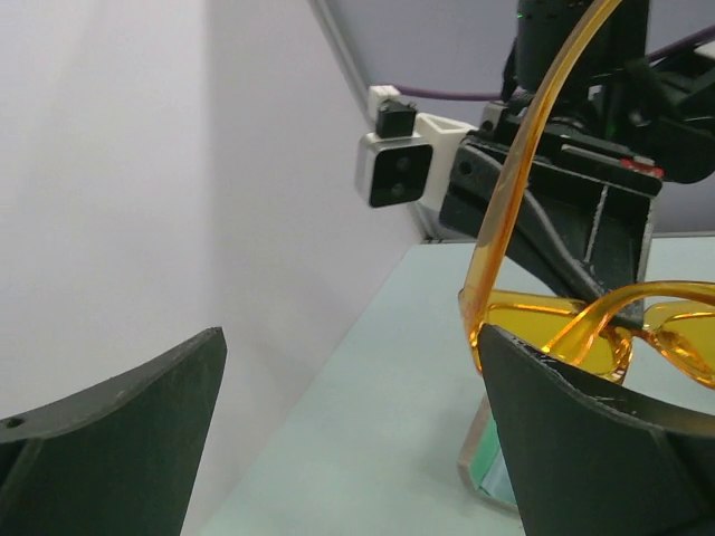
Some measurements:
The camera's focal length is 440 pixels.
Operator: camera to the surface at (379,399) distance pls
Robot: 28.9 in
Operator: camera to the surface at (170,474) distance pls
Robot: 3.9 in
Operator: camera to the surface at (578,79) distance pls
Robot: 10.7 in
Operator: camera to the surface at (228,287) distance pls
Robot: 27.8 in
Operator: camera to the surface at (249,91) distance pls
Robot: 28.5 in
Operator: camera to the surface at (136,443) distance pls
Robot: 3.4 in
